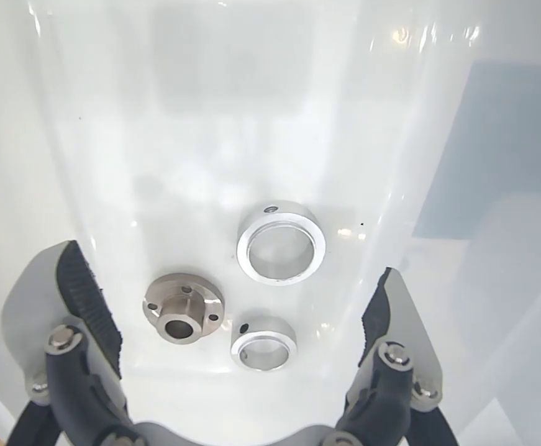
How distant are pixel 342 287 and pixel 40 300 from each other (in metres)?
0.169

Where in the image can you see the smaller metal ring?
[263, 344]

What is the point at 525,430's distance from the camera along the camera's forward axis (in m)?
0.201

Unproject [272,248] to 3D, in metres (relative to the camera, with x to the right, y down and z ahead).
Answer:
(0.001, 0.015, 0.178)

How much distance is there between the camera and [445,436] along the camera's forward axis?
0.235ft

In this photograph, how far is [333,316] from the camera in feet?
0.690

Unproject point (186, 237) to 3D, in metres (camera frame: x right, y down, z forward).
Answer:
(-0.050, 0.008, 0.174)

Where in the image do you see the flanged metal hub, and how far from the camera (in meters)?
(182, 310), 0.172 meters

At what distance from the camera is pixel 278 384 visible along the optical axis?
24.6 centimetres

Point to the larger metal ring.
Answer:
[280, 243]

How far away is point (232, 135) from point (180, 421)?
28.7 cm

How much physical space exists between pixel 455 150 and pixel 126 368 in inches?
11.01

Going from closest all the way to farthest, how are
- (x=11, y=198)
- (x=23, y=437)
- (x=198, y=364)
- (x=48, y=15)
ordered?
(x=23, y=437) → (x=48, y=15) → (x=11, y=198) → (x=198, y=364)

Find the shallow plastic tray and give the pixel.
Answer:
[432,111]

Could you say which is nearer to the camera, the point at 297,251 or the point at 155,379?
the point at 297,251

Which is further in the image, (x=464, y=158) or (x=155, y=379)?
(x=155, y=379)

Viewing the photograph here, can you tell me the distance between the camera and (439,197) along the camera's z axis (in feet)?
0.562

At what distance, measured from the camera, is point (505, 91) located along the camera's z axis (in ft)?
0.484

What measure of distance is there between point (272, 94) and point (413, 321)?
110 mm

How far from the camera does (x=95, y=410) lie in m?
0.058

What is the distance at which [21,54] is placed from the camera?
12.5 centimetres
